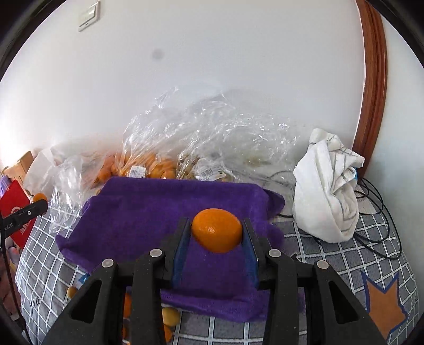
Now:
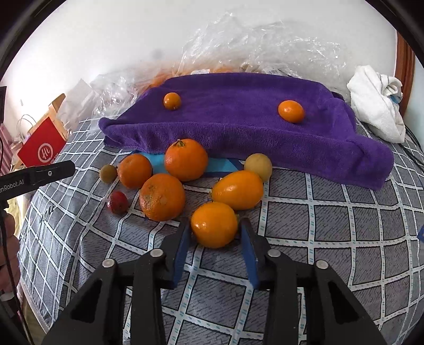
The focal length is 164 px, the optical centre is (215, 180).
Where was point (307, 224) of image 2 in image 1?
out of view
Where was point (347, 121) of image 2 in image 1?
hidden
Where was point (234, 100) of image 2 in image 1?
[162, 221]
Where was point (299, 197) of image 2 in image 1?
[201, 335]
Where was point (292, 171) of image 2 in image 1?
[199, 315]
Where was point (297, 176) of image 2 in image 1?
[203, 319]
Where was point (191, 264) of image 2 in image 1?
out of view
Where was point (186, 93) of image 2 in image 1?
[124, 203]
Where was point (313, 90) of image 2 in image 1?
[246, 197]
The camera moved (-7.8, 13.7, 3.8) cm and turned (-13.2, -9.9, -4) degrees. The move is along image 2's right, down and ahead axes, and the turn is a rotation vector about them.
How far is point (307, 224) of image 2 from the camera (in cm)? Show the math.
In image 1: out of view, so can't triangulate
Depth by eye ≈ 11.6 cm
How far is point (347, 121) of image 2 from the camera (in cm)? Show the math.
In image 1: hidden, so can't triangulate
Depth by eye ≈ 14.3 cm
